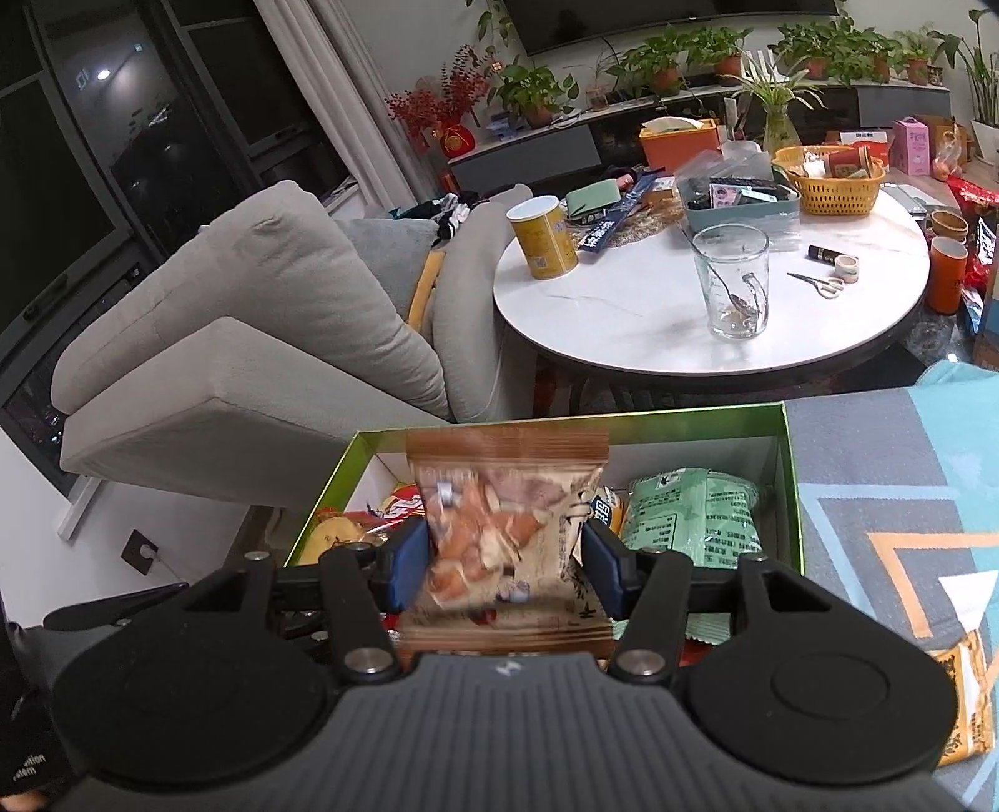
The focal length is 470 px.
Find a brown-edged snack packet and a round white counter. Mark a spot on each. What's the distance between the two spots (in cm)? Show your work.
Brown-edged snack packet: pixel (506, 531), depth ≈ 13.4 cm
Round white counter: pixel (624, 313), depth ≈ 58.3 cm
Offset across the image ≈ 22.8 cm
Depth offset = 58.3 - 13.4 = 44.9 cm
Straight-line distance = √(offset across the image² + depth offset²) = √(22.8² + 44.9²) = 50.4 cm
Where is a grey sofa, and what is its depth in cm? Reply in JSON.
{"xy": [262, 325], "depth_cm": 38.8}
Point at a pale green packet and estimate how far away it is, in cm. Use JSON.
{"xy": [693, 516], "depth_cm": 17.4}
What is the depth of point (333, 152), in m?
1.815
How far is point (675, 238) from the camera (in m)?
0.677
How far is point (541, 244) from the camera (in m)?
0.684
